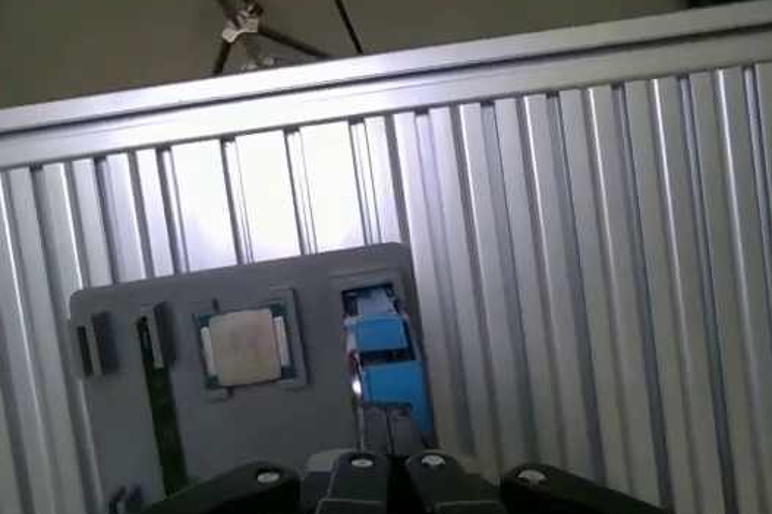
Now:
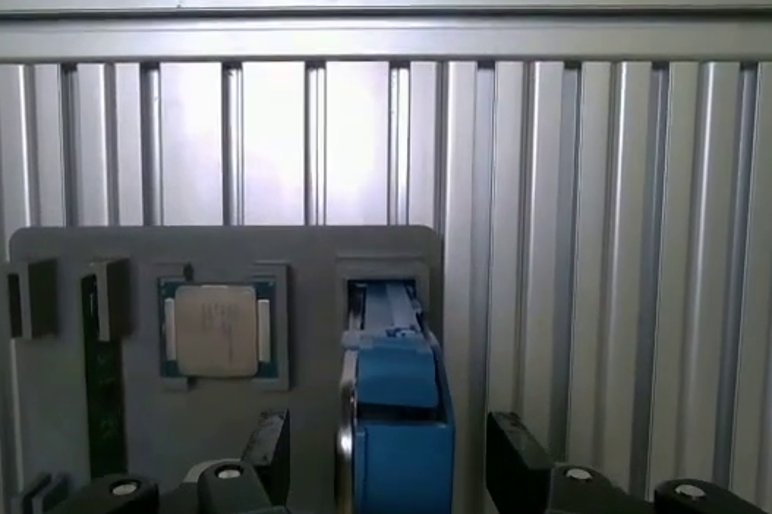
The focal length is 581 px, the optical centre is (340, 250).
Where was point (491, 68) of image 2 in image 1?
[426, 114]
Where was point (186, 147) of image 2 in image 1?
[200, 207]
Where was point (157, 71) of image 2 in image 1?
[169, 151]
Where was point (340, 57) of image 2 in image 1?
[310, 123]
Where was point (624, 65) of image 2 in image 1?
[526, 98]
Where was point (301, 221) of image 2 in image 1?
[298, 253]
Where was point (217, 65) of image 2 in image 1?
[216, 141]
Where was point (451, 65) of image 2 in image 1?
[396, 116]
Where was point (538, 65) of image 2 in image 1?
[461, 107]
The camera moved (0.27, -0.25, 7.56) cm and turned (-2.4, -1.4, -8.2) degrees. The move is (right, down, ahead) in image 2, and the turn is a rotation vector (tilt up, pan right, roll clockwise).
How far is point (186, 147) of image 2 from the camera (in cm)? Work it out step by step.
Same point in image 1: (200, 207)
Lens distortion: small
With the camera's turn undone = (200, 207) rotated by (2.4, 1.4, 8.2) degrees = (224, 164)
Parallax in x = 224 - 186 = 38 px
Pixels from centre = 224 - 340 = -116 px
Depth = (focal length * move right - pixels from centre * move ahead) / parallax = (581 * 0.27 - (-116) * 7.56) / 38 = (156.87 - (-876.96)) / 38 = 1033.83 / 38 = 27.2 cm
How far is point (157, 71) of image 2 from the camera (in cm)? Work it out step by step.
Same point in image 1: (169, 151)
Lens distortion: small
With the camera's turn undone = (169, 151) rotated by (2.4, 1.4, 8.2) degrees = (200, 104)
Parallax in x = 200 - 157 = 43 px
Pixels from centre = 200 - 340 = -140 px
Depth = (focal length * move right - pixels from centre * move ahead) / parallax = (581 * 0.27 - (-140) * 7.56) / 43 = (156.87 - (-1058.4)) / 43 = 1215.27 / 43 = 28.3 cm
